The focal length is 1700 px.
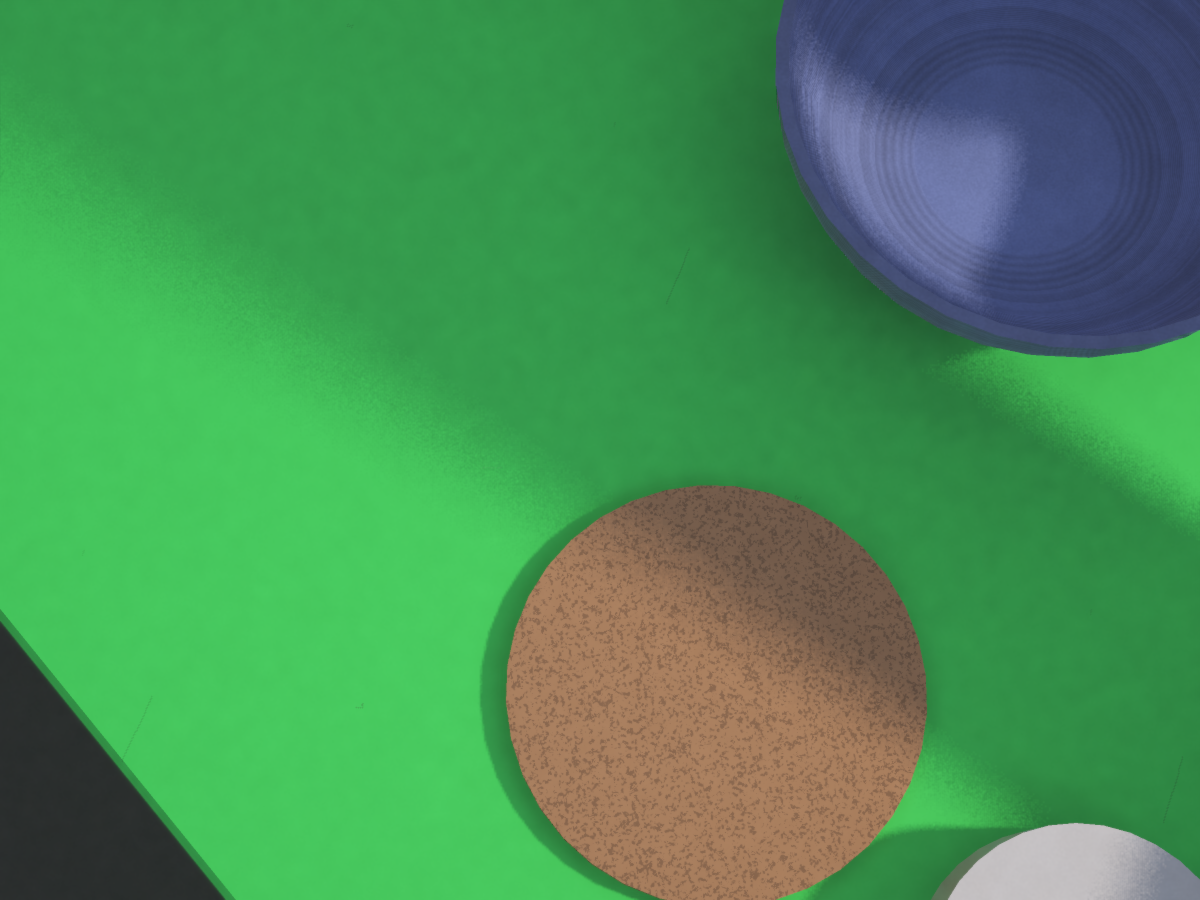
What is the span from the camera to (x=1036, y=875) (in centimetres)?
37.2

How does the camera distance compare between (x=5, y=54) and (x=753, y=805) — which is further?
(x=5, y=54)

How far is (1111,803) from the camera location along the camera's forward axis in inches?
15.55

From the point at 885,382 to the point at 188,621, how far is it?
179 millimetres

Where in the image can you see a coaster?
[716,695]

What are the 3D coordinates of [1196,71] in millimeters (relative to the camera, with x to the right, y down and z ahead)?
(151, -96, 431)

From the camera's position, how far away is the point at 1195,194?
426 millimetres

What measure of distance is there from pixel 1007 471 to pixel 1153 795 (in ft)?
0.273

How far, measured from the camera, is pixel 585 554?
40.5 cm

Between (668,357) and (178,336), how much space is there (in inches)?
4.80

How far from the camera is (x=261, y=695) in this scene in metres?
0.398

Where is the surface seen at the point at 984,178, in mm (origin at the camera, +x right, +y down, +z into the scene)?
(98, -69, 433)

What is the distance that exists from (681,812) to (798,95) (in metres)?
0.172

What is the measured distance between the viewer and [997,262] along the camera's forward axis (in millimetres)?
427

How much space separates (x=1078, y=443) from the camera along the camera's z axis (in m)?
0.419

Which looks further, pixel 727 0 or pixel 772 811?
pixel 727 0

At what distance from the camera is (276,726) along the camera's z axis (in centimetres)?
39.6
